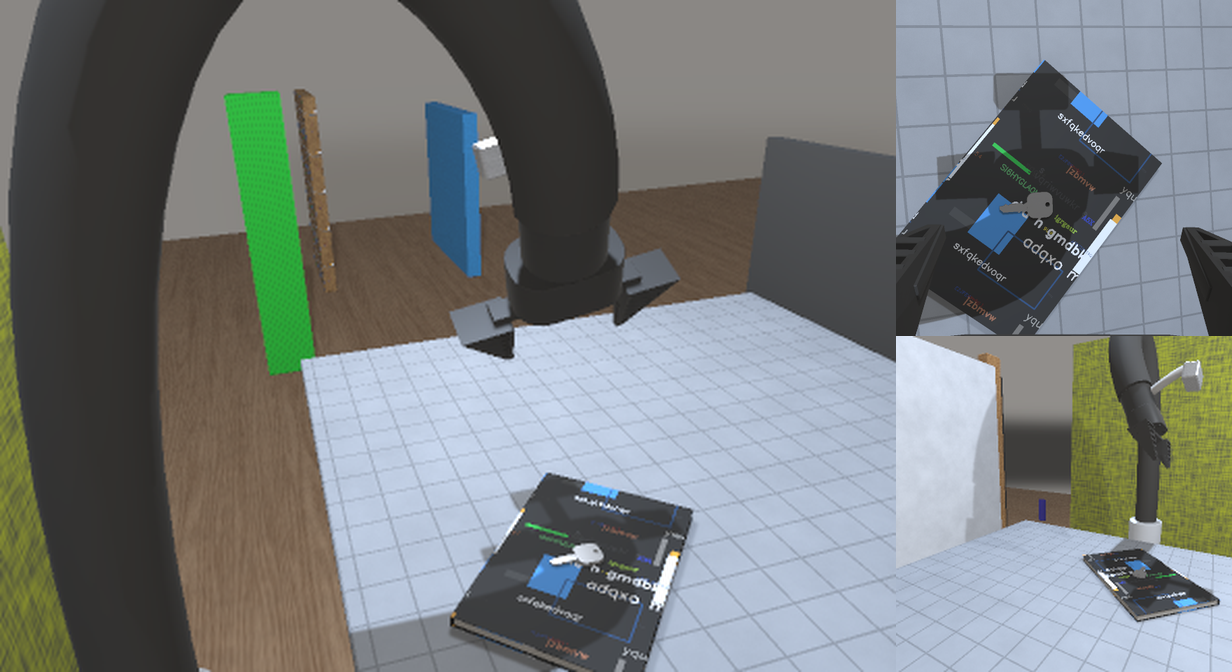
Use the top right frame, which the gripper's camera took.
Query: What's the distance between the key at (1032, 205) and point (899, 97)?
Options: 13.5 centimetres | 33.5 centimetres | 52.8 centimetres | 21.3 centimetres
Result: 13.5 centimetres
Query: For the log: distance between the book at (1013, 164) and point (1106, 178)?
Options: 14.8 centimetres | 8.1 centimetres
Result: 8.1 centimetres
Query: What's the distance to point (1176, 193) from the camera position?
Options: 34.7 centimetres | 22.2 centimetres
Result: 34.7 centimetres
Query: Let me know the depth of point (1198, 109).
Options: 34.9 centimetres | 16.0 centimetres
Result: 34.9 centimetres
